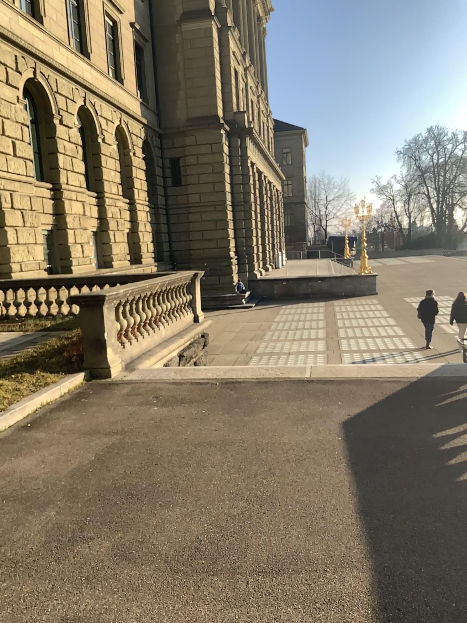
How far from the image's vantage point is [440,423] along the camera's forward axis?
13.8ft

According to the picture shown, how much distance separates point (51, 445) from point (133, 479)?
3.36 feet

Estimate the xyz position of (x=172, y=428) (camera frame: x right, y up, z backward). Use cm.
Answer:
(-51, -106, -444)

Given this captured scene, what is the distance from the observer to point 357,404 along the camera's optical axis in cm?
486

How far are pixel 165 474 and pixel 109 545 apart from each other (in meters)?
0.85

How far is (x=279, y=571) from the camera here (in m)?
2.45

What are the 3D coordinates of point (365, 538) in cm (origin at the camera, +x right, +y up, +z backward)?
(69, -121, -269)

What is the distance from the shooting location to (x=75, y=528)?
292cm

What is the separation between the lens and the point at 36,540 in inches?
111

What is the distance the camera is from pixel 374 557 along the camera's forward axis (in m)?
2.53

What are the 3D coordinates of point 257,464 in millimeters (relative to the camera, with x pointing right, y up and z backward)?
(179, -1127, -3650)

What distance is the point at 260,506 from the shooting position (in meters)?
3.07

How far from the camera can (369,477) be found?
11.0 feet

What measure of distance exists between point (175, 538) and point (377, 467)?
148 centimetres

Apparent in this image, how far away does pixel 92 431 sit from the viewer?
444 centimetres
